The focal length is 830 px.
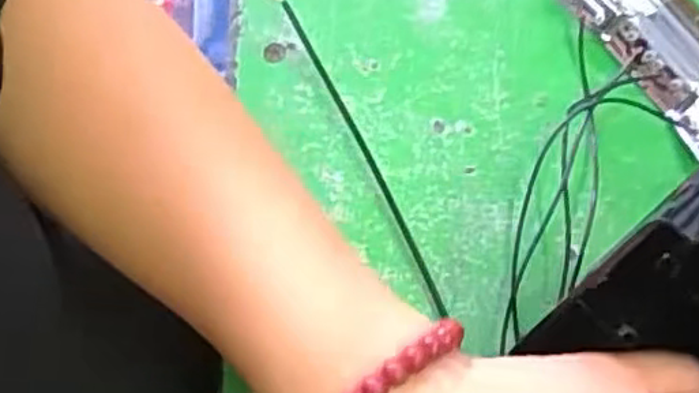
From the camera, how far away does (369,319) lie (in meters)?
0.25

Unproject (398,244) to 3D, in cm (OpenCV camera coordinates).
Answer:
(2.0, 2.0, 33.8)

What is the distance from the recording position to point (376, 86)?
362 mm

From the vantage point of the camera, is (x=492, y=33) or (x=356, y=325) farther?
(x=492, y=33)

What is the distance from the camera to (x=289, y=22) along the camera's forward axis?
1.204 feet

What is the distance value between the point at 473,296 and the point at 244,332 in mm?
116

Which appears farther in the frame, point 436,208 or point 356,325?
point 436,208

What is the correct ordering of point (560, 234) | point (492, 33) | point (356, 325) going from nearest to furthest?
1. point (356, 325)
2. point (560, 234)
3. point (492, 33)

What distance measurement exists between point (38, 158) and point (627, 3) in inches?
9.57

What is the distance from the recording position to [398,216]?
343 millimetres

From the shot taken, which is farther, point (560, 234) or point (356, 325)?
point (560, 234)

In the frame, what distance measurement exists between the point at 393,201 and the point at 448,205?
0.02m

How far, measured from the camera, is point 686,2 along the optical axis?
13.99 inches

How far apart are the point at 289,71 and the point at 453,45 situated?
7.2 cm

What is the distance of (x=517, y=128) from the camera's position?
0.35 metres

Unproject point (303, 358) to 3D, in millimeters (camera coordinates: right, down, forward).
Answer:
(-13, 48, 240)

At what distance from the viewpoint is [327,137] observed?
35.6 centimetres

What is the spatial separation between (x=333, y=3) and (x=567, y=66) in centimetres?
10.5

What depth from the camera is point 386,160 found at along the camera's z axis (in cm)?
35.1

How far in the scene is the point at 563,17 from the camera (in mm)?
366

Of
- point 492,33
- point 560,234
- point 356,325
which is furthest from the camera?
point 492,33

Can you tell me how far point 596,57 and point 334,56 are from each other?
4.41 inches

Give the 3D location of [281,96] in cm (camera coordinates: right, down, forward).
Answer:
(-2.9, -4.2, 36.4)
